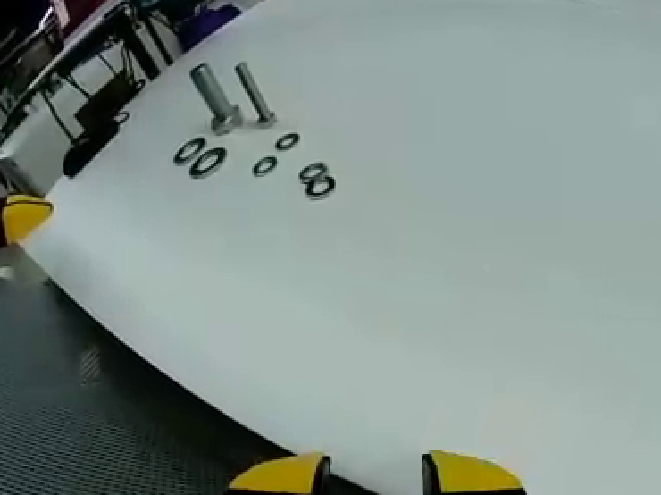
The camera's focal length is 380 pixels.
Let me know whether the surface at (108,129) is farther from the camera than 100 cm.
No
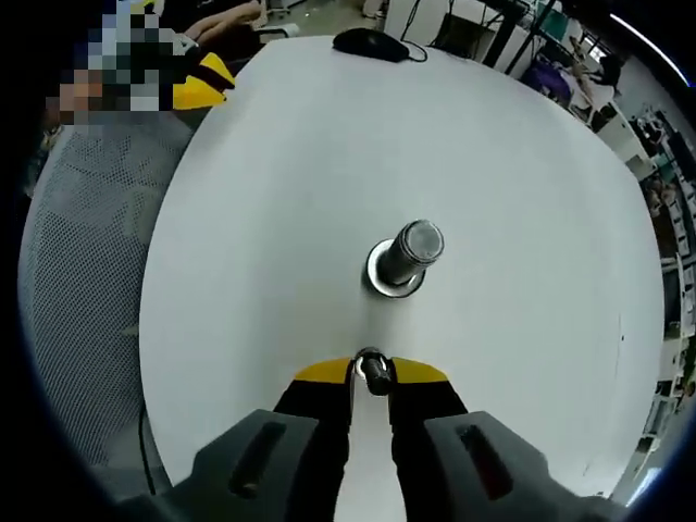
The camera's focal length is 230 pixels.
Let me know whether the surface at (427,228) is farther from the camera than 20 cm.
No
